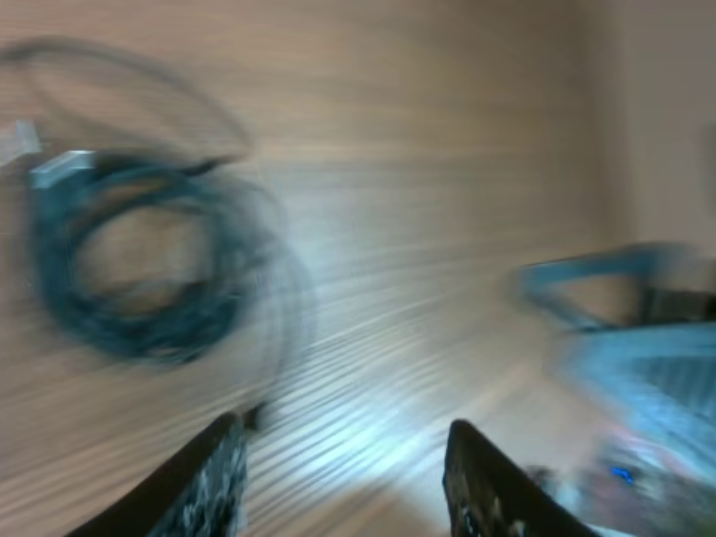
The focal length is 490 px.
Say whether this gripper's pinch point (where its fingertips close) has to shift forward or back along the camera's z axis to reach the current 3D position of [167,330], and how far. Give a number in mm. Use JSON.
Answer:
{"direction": "forward", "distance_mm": 156}

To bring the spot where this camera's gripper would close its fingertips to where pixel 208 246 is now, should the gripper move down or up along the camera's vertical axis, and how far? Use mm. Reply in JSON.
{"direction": "up", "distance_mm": 46}

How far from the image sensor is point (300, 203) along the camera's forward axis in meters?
0.32

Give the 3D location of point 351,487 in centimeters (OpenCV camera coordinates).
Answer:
(-0.5, 15.2, 33.6)

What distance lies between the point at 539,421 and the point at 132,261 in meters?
0.46

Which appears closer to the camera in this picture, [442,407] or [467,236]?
[442,407]

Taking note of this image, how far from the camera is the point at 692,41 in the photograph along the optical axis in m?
0.67

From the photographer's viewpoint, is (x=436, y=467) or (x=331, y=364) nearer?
(x=331, y=364)

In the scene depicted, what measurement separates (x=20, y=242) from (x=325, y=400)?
0.20 m

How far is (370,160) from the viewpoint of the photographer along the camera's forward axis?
36.4cm

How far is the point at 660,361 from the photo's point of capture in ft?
0.48

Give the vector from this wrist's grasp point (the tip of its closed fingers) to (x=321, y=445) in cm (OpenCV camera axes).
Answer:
(-2.2, 8.3, 22.4)

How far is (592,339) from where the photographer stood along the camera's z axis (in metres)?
0.15

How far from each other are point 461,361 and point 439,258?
0.10 metres

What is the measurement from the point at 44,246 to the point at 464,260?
1.091ft

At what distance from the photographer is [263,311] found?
0.959 ft

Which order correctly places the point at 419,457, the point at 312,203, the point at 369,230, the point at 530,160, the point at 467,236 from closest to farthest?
the point at 312,203, the point at 369,230, the point at 419,457, the point at 467,236, the point at 530,160

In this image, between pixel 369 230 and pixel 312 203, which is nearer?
pixel 312 203

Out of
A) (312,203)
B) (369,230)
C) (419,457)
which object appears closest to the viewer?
(312,203)

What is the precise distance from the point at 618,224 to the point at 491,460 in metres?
0.77

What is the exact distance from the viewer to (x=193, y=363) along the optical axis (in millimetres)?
260

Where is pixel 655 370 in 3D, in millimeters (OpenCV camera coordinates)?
(91, 31, 149)

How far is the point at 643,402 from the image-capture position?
15.0 centimetres

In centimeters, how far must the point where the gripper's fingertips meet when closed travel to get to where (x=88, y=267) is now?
18.5

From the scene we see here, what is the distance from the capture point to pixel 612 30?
28.72 inches

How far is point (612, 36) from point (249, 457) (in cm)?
78.4

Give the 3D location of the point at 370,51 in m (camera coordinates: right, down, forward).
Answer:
(0.010, -0.167, 0.372)
